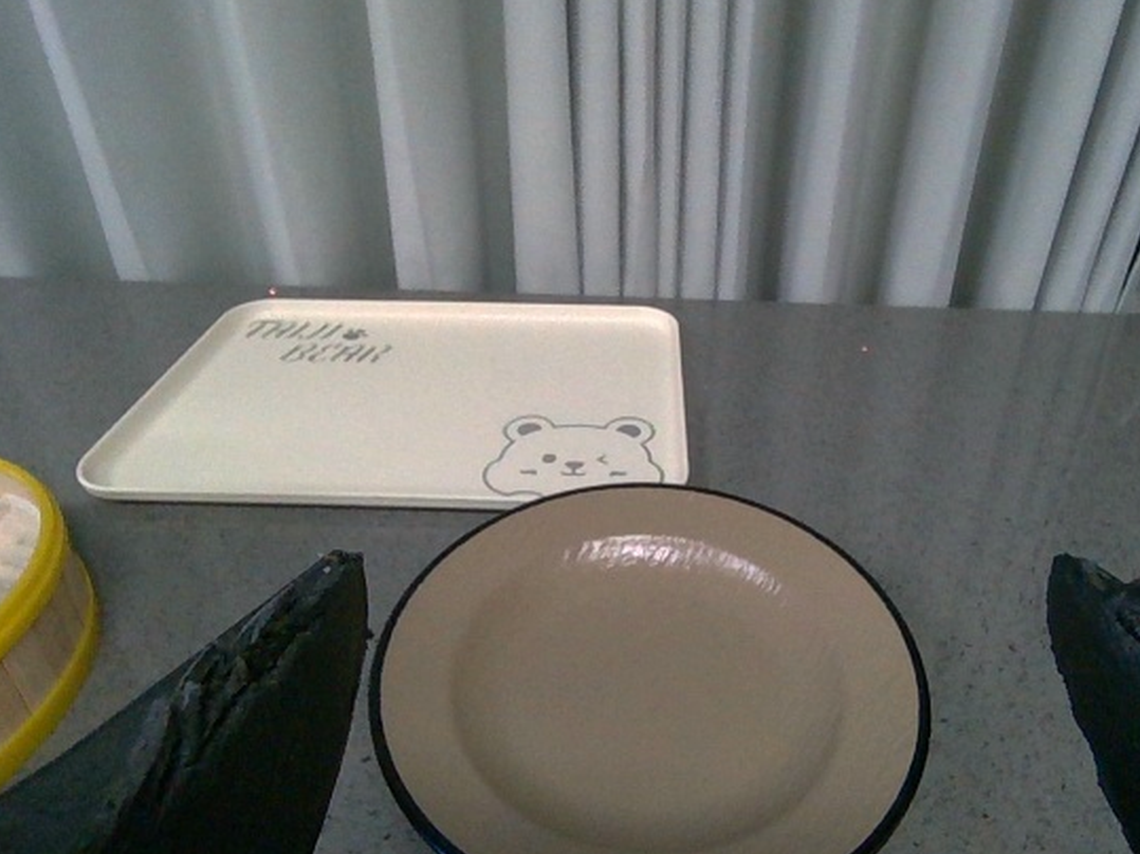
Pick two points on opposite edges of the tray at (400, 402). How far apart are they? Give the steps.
Actual size ≈ 37.8 cm
Opposite edges: (141, 399), (681, 409)
Size in the image = √((681 - 141)² + (409 - 399)²) = 540 px
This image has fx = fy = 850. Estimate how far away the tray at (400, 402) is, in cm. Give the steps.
Depth = focal length × actual size / size in the image = 850 × 37.8 / 540 = 59.5 cm
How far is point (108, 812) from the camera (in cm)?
6.0
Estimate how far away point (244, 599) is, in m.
0.432
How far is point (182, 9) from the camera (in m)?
0.674
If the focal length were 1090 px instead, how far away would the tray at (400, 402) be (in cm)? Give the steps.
Depth = focal length × actual size / size in the image = 1090 × 37.8 / 540 = 76.3 cm
